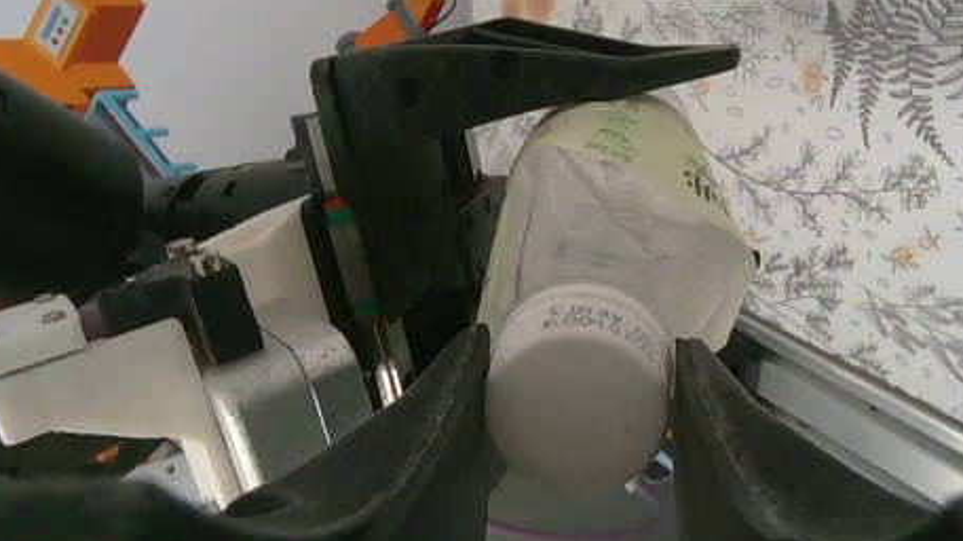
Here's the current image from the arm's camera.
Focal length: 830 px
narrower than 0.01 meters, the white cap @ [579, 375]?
no
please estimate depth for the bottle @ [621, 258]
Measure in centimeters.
~16.2 centimeters
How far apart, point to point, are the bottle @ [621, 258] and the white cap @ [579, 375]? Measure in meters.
~0.039 meters
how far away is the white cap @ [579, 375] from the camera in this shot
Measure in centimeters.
~12.7 centimeters
